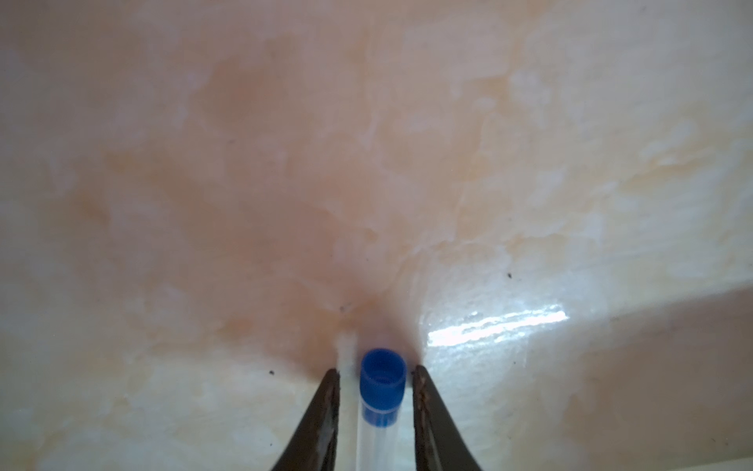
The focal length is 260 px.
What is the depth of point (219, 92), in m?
0.072
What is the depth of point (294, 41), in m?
0.068
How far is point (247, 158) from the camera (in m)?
0.077
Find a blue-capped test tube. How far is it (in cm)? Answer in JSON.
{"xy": [382, 365], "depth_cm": 9.1}
